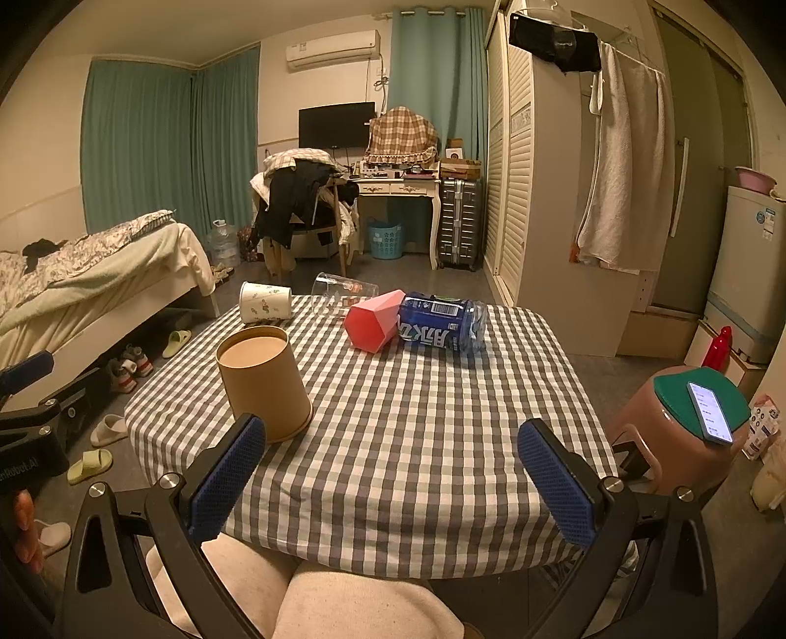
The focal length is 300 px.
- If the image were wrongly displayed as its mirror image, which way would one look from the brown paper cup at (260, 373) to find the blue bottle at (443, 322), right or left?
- Left
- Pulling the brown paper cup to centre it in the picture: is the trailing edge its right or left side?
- Left
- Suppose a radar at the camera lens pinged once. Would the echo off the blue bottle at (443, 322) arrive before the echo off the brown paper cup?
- No
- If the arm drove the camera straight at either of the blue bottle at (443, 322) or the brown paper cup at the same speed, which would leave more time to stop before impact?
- The blue bottle
